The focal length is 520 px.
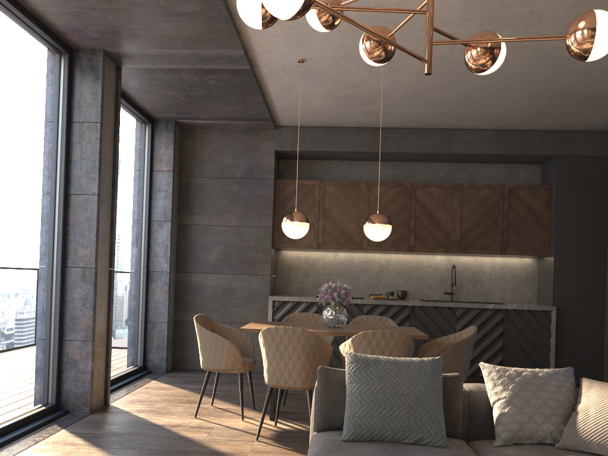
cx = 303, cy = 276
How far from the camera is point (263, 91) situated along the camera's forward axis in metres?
5.31

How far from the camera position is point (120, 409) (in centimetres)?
450

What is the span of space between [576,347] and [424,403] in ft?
14.7

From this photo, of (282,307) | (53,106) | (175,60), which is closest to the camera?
(53,106)

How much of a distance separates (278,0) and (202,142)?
200 inches

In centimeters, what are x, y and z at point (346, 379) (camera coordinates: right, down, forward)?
(22, 54, 277)

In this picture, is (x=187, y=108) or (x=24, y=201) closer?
(x=24, y=201)

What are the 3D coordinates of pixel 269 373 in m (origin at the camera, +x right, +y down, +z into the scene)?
(-0.25, 0.70, 3.75)

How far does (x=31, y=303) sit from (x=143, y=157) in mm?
2654

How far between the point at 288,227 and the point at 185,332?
2750mm

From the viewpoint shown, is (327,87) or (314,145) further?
(314,145)

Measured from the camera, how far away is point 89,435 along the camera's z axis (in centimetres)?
375

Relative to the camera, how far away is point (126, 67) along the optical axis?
4.68 m

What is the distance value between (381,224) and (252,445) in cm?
201

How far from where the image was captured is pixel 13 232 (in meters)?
3.70

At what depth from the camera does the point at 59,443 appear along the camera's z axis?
355cm

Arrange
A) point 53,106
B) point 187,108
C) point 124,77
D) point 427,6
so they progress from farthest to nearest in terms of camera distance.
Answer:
point 187,108 > point 124,77 > point 53,106 > point 427,6

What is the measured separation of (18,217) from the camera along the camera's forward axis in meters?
3.74

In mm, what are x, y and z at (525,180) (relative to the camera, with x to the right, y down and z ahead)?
(2852, -1236, 6761)

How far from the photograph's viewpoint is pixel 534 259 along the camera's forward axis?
6744 millimetres

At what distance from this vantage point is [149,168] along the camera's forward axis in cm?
617

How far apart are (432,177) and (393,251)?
1169 mm
